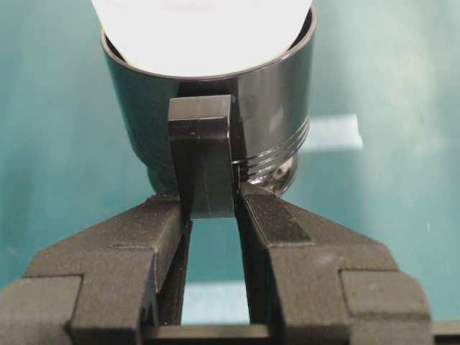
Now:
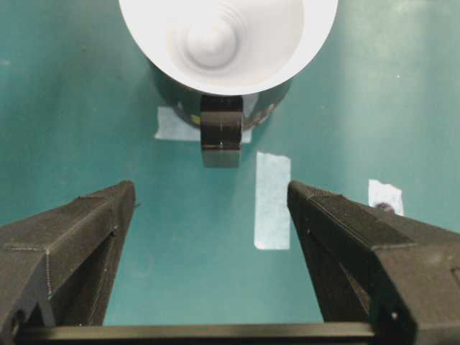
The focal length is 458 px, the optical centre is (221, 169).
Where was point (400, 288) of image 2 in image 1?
on the gripper
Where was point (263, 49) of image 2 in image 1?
hidden
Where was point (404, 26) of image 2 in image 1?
[426, 169]
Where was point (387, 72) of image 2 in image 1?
[415, 225]
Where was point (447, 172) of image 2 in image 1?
out of view
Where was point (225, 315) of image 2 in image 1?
out of view
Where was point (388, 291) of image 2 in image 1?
on the gripper
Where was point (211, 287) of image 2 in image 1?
out of view
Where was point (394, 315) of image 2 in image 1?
on the gripper
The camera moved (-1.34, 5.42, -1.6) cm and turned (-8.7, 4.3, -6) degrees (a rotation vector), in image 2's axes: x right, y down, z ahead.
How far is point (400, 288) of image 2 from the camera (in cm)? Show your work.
In image 1: it moves with the camera, so can't triangulate
Depth ~ 7.4 cm
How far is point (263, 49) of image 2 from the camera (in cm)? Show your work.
In image 1: hidden, so can't triangulate
Depth ~ 21.4 cm
